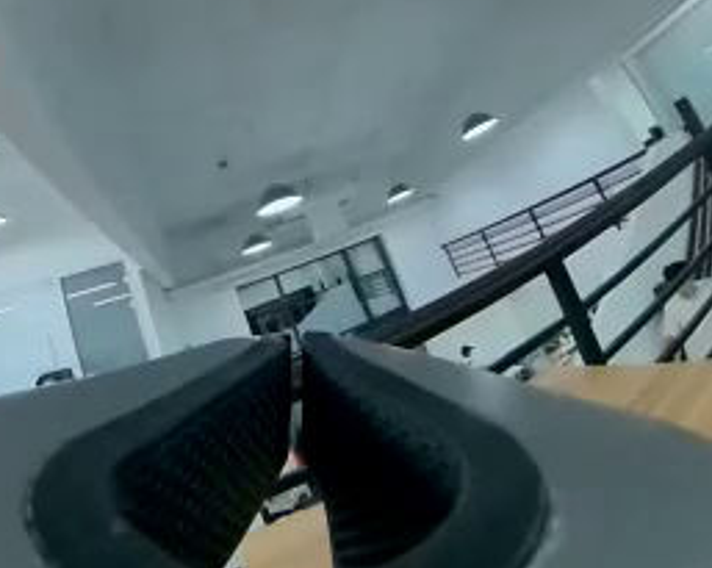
- estimated depth of the spot at pixel (54,173): 6.0 feet
- real distance the spot at pixel (200,142) to the spot at pixel (264,167): 4.6 feet
- the spot at pixel (253,189) distance from lens: 21.4 feet
